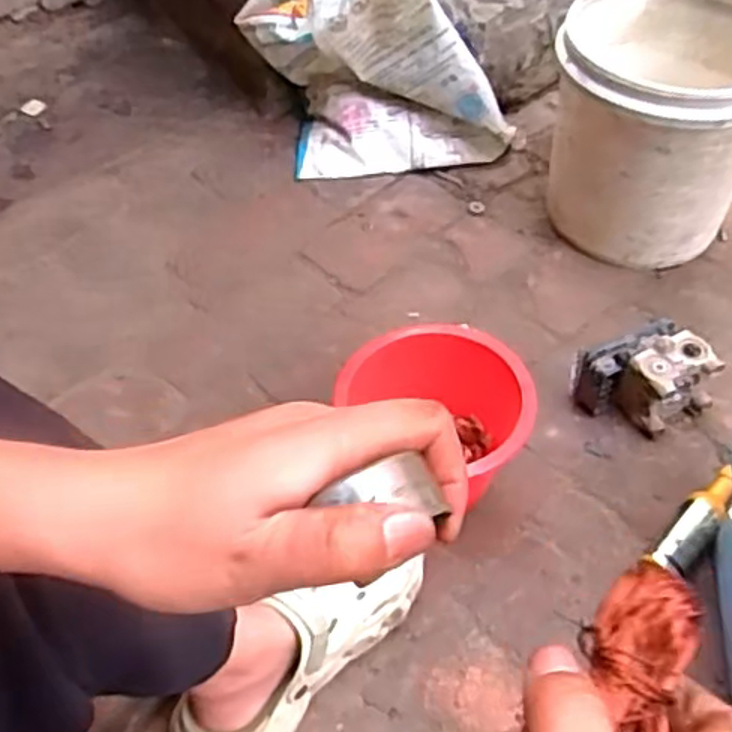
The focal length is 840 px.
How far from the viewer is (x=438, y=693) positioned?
730mm

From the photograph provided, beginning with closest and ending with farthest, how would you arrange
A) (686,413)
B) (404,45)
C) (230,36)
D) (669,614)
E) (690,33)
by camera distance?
(669,614) < (686,413) < (690,33) < (404,45) < (230,36)

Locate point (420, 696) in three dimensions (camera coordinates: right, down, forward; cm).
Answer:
(4.8, 28.9, 73.0)

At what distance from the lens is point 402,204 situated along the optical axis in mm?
1114

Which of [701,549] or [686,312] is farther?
[686,312]

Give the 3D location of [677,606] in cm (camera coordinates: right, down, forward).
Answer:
(8.9, 6.9, 23.9)

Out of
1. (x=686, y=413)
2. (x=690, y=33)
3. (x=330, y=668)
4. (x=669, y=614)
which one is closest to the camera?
(x=669, y=614)

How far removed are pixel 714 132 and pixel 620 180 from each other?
114mm

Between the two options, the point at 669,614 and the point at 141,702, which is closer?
the point at 669,614

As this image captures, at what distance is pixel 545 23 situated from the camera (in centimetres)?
111.9

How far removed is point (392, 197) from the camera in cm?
112.3

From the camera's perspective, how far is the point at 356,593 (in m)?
0.703

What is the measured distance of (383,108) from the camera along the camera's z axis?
3.718 ft

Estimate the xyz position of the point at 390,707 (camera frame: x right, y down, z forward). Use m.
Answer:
(0.022, 0.296, 0.727)

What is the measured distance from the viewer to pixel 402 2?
1.013 meters

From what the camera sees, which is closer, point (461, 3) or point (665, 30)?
point (665, 30)

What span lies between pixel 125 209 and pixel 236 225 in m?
0.166

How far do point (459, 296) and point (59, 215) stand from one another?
56.9 cm

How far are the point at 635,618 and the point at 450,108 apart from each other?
3.084 ft

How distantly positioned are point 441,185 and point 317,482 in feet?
3.030

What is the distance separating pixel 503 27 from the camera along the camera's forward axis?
1.077m

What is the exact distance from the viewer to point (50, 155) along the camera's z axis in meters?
1.227

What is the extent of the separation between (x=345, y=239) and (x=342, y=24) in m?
0.259
